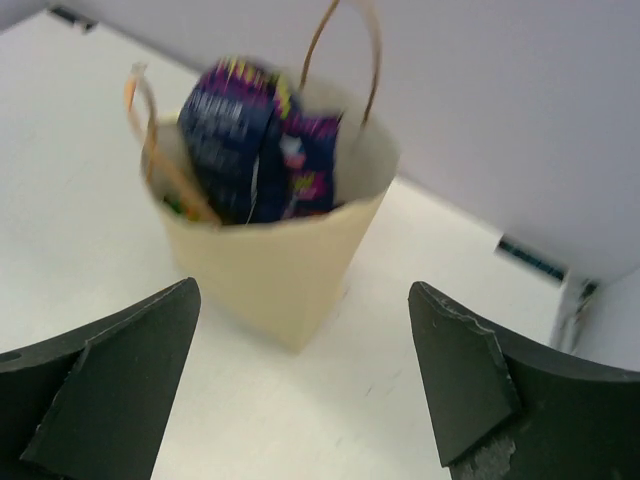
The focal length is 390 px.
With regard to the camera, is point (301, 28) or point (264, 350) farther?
point (301, 28)

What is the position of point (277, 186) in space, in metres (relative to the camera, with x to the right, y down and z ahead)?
(-0.038, -0.053, 0.349)

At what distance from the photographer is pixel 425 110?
545 millimetres

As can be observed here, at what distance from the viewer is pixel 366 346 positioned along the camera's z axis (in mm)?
523

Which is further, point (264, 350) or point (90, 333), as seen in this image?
point (264, 350)

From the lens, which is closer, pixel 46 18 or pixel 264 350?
pixel 264 350

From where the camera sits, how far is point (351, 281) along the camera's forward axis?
22.44 inches

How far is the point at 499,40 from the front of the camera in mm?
434

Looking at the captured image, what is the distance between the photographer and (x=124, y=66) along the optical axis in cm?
75.2

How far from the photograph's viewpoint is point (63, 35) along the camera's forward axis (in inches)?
30.71

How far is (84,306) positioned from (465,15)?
0.58 m

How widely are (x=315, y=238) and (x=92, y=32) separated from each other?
794 millimetres

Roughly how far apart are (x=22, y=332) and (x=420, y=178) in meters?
0.59

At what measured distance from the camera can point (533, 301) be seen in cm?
58.8

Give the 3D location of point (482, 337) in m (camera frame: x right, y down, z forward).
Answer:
(0.037, 0.021, 0.090)

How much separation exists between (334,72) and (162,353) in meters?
0.55

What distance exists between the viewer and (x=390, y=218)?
63.7cm
